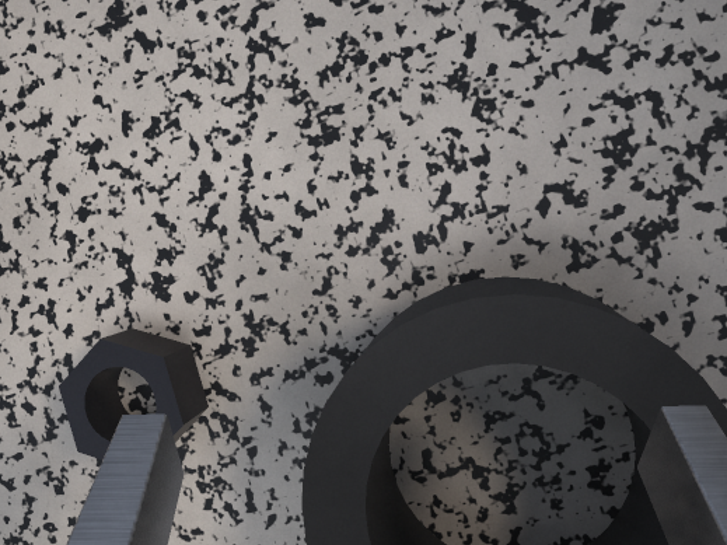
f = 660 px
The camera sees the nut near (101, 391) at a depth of 221 mm.
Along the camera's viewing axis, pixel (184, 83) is 218 mm out.
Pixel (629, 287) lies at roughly 200 mm from the camera.
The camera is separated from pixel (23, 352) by 237 mm.
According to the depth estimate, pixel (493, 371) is 209 mm from the camera.
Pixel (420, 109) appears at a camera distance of 206 mm.
